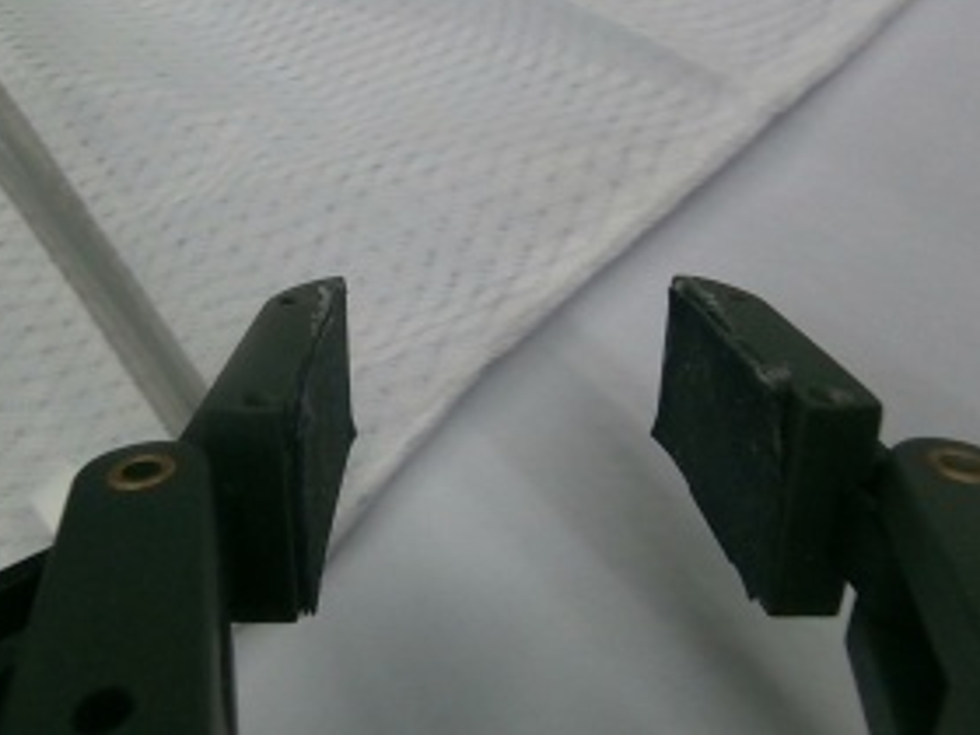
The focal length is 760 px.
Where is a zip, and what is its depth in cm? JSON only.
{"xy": [40, 194], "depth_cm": 20.4}
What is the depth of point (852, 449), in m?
0.07
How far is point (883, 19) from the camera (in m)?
0.17
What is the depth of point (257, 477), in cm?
7.3
